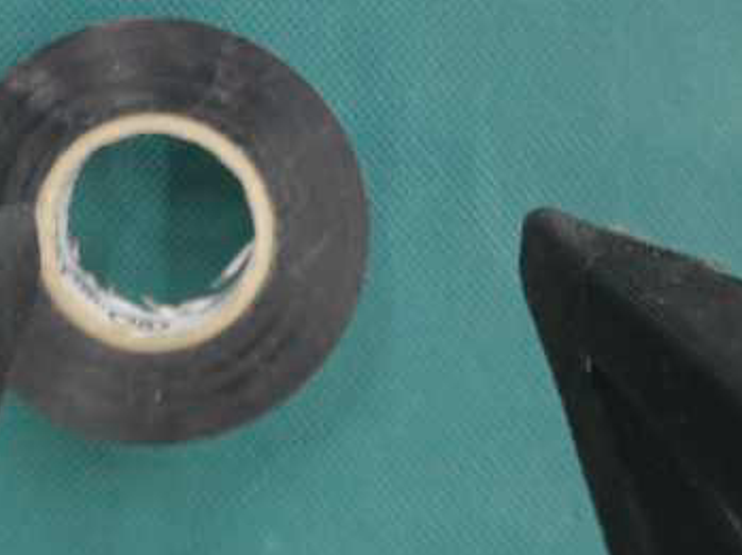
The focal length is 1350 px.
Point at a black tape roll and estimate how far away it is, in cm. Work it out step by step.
Pixel: (115, 371)
Opposite edges: (75, 32), (252, 417)
Size in pixels = sqrt((252 - 75)^2 + (417 - 32)^2) = 424 px
Actual size: about 6.6 cm
Distance from the camera = focal length * actual size / size in pixels = 1350 * 6.6 / 424 = 21.0 cm
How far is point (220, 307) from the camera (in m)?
0.217
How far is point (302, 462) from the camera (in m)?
0.234
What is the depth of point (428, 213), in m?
0.231
